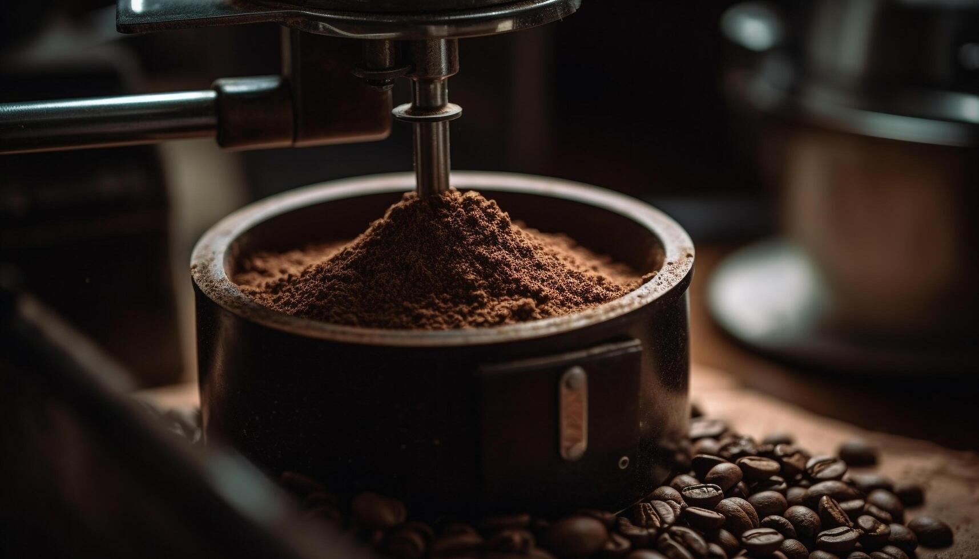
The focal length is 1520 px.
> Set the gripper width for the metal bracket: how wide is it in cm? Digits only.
3.8
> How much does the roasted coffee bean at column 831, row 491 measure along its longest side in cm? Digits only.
1.2
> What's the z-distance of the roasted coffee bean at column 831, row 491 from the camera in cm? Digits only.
35.3
